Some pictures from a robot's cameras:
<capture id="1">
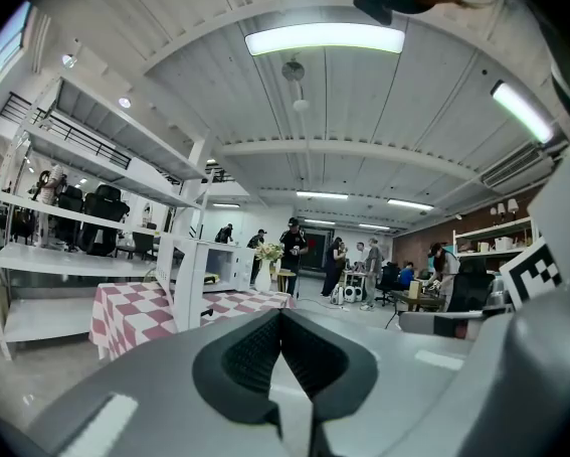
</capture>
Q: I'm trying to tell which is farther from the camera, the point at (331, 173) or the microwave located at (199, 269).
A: The point at (331, 173).
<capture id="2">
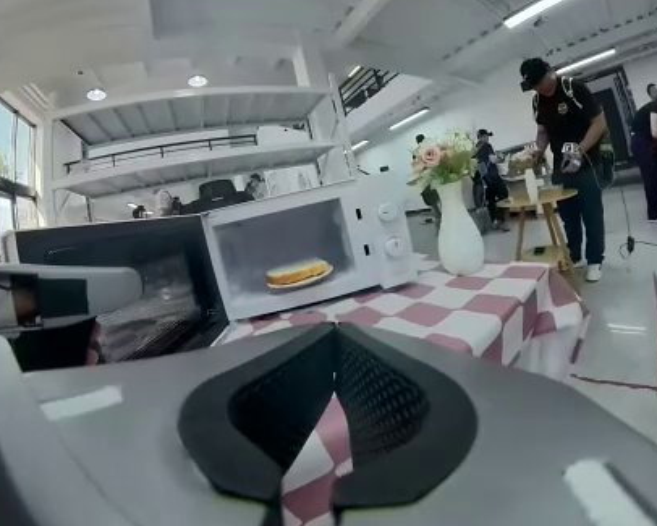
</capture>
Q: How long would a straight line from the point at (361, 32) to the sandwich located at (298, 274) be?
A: 292 centimetres.
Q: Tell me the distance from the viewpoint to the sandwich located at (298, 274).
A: 53 centimetres.
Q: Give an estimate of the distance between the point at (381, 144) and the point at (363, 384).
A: 513 centimetres.
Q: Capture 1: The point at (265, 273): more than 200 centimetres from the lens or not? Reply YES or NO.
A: NO.
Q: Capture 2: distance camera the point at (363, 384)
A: 10 centimetres.
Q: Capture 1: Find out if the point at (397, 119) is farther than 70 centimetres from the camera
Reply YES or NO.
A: YES.
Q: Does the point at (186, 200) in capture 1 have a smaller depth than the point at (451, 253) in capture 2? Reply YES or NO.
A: NO.
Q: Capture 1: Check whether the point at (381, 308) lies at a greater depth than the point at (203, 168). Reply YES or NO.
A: YES.
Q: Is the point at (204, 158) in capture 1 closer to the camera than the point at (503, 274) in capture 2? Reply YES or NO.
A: NO.
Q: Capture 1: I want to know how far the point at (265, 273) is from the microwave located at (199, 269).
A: 67 centimetres.
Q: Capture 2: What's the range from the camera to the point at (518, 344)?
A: 36 centimetres.
